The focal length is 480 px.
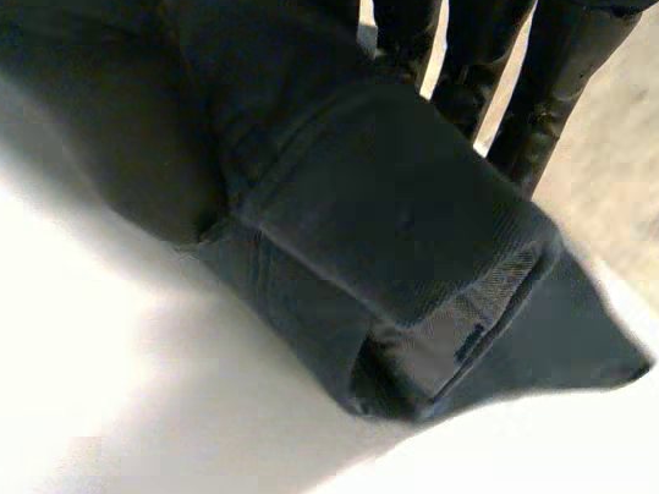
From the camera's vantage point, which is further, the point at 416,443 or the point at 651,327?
the point at 651,327

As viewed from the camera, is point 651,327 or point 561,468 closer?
point 561,468

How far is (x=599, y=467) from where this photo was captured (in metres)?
0.246

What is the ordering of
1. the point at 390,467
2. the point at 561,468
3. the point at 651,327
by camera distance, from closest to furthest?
1. the point at 390,467
2. the point at 561,468
3. the point at 651,327

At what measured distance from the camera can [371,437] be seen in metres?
0.182

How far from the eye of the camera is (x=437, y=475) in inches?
7.30

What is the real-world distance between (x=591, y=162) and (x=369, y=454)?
48.3 cm

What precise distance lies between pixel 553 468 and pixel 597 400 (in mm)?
93

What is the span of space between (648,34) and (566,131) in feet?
0.382

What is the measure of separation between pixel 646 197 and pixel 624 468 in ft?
1.137

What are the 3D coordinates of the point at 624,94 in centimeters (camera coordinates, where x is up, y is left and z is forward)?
(16.1, -31.2, 50.7)

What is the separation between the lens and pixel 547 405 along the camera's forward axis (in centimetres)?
25.1

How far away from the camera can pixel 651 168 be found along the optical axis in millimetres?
498

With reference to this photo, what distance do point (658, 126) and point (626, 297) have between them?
17.9 cm

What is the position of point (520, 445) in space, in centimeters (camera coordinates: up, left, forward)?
(-9.2, -8.8, 21.9)

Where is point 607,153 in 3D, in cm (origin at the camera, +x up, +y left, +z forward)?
(10.2, -30.3, 52.3)

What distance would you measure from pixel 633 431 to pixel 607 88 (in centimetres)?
37.7

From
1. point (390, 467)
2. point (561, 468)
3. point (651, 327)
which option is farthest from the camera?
point (651, 327)

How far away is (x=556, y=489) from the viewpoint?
215mm

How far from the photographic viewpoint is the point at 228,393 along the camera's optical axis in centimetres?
16.5

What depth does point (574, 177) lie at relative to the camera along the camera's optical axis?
1.795 feet

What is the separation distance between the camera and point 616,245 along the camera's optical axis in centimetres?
52.6

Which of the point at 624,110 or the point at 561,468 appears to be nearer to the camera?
the point at 561,468
